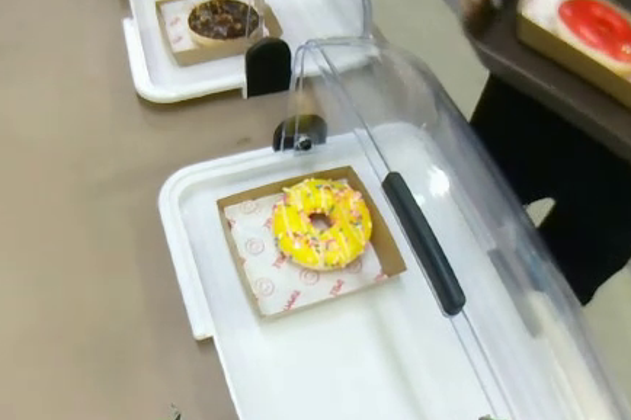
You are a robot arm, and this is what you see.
Question: Can you estimate how wide the yellow donut actually is? I need it in millimeters. Format: JSON
Answer: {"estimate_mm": 93}

Question: Depth of the yellow donut from the viewer? I need it in millimeters. Format: JSON
Answer: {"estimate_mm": 481}

